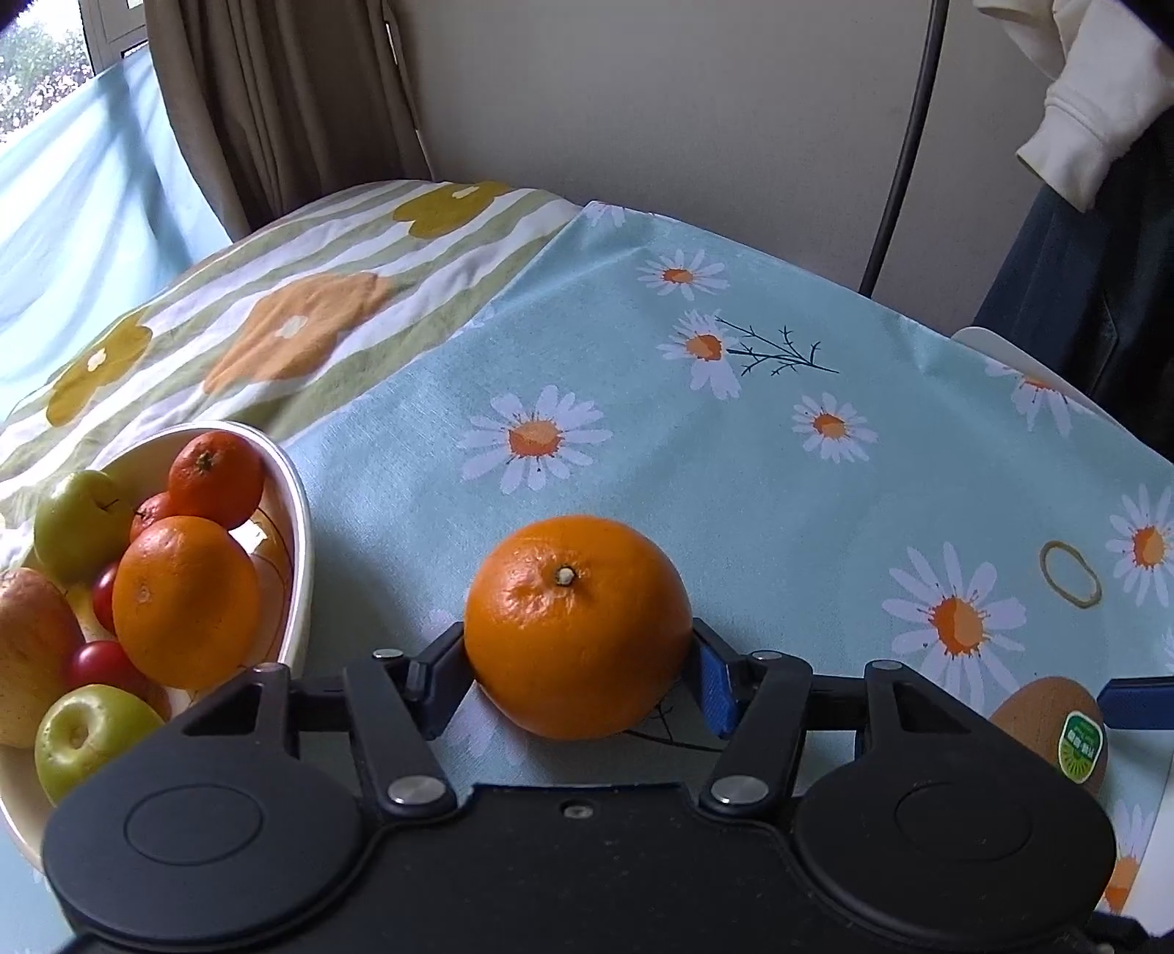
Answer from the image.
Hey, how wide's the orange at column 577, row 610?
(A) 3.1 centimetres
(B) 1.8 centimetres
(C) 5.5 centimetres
(C)
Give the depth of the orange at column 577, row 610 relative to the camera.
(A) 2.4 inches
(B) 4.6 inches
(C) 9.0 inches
(B)
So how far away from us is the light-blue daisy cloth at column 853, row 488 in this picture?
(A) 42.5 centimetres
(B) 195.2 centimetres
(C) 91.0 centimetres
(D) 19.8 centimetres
(D)
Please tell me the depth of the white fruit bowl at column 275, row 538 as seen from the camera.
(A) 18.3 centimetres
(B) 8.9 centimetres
(A)
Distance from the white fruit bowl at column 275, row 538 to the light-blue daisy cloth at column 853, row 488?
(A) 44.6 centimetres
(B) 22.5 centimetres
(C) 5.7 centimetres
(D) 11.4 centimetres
(B)
